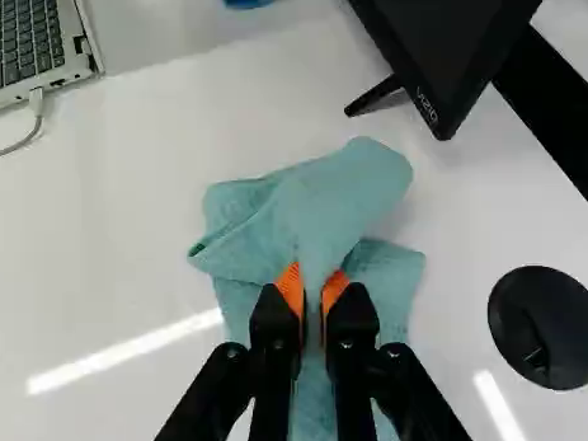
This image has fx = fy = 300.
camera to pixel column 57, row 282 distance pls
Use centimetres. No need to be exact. roughly 26 centimetres
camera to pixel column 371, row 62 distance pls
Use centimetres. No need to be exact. roughly 32 centimetres
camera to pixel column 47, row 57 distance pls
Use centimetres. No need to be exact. roughly 34 centimetres
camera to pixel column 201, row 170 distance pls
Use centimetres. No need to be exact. roughly 29 centimetres
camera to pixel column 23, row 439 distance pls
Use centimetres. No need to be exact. roughly 22 centimetres
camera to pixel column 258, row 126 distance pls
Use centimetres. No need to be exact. roughly 30 centimetres
